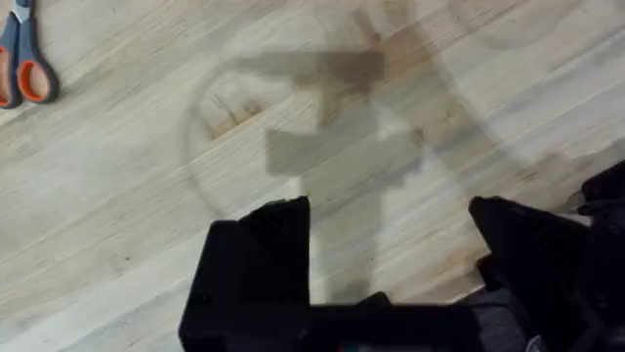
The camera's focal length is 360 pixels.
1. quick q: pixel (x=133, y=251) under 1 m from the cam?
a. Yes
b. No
a
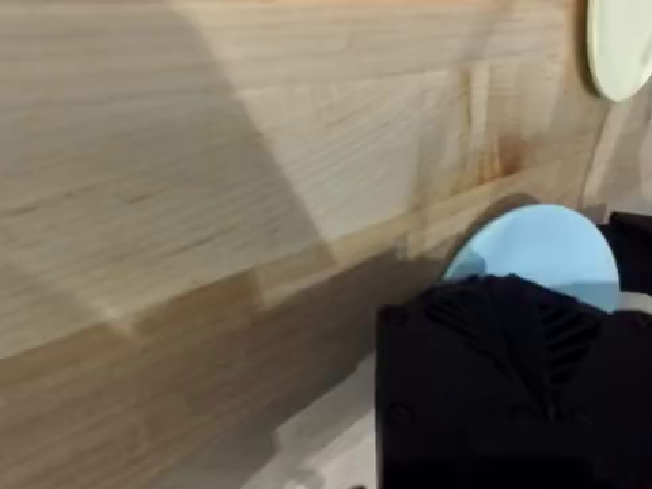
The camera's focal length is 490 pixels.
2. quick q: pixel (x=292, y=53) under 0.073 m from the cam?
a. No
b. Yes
a
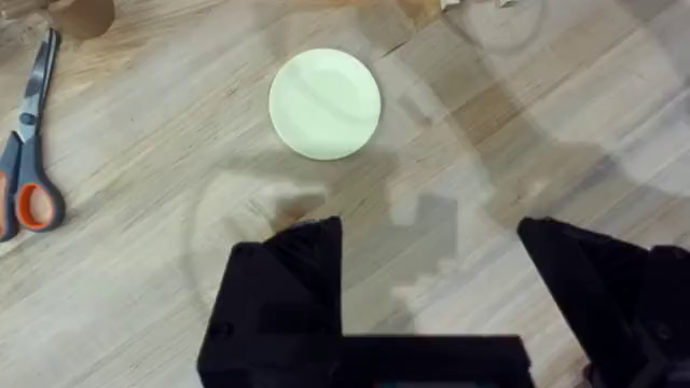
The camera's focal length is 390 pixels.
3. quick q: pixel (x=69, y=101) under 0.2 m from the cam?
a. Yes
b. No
b
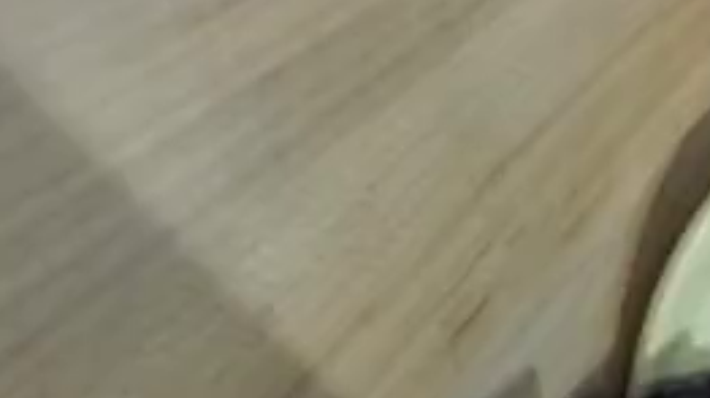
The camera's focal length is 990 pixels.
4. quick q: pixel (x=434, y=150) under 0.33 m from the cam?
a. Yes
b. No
a
